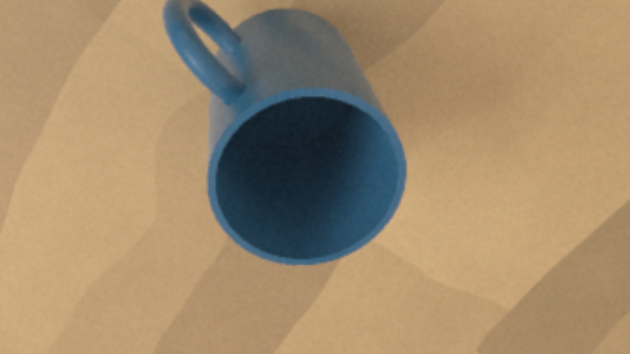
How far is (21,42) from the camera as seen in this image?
307 millimetres

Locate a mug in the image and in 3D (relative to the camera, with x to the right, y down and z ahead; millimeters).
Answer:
[290,150], at (-13, -13, 340)

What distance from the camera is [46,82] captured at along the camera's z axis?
1.040 feet

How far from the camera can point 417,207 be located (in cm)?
37.6

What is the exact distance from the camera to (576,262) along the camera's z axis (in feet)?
1.338

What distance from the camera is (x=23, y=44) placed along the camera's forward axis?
0.307 m
